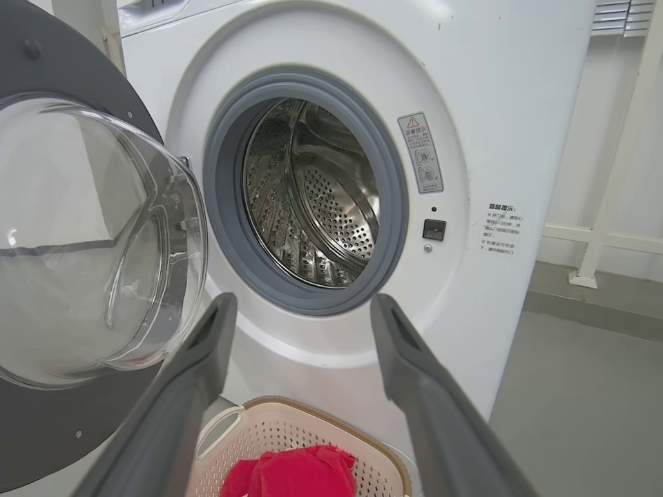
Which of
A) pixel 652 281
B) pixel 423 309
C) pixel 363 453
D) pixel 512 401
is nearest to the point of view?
pixel 423 309

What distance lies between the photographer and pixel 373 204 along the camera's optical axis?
2.705ft

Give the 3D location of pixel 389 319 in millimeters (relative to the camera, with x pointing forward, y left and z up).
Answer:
(97, -16, -20)

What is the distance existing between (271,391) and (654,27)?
1296 mm

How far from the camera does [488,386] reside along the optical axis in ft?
1.34

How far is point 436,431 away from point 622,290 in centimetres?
143.0

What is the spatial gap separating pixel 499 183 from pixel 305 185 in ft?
2.09

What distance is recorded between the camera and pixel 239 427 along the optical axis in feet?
1.82

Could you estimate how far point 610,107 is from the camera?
45.54 inches

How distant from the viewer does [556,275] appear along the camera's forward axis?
1266 mm

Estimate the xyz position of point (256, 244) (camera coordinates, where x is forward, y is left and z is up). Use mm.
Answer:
(653, 149, 7)

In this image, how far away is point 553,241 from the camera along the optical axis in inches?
50.08

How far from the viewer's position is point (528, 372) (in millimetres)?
900

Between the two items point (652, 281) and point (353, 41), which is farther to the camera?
point (652, 281)

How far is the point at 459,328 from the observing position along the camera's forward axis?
40.6 cm

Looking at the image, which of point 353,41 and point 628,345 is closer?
point 353,41

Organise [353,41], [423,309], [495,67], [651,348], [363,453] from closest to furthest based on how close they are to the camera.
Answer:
[495,67] < [353,41] < [423,309] < [363,453] < [651,348]

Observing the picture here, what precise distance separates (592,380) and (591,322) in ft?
0.92

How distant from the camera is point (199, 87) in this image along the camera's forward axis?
1.671 feet

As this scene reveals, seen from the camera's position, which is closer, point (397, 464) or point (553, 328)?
point (397, 464)

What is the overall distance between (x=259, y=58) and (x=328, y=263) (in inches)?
21.30

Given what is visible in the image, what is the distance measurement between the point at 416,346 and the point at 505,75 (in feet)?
1.03

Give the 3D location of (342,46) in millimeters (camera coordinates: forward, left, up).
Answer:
(391, -9, 221)
